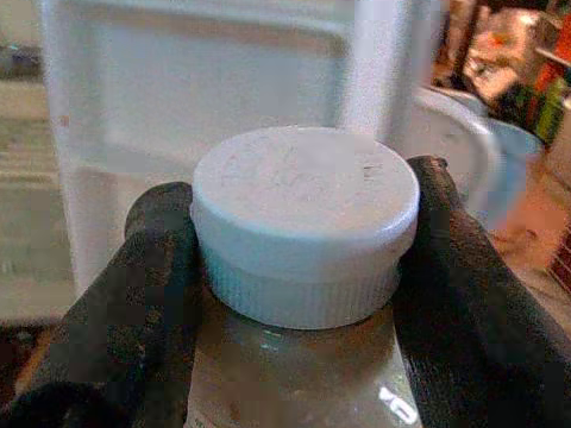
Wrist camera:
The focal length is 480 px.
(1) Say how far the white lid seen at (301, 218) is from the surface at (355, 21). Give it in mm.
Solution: Roughly 370 millimetres.
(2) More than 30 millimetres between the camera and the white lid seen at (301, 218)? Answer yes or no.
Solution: Yes.
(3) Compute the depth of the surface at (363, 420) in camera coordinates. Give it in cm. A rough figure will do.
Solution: Roughly 9 centimetres.
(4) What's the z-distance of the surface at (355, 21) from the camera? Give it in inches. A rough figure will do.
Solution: Roughly 16 inches.
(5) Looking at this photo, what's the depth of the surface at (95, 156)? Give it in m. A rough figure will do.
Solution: Roughly 0.57 metres.
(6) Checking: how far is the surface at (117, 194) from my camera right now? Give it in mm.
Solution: Roughly 625 millimetres.
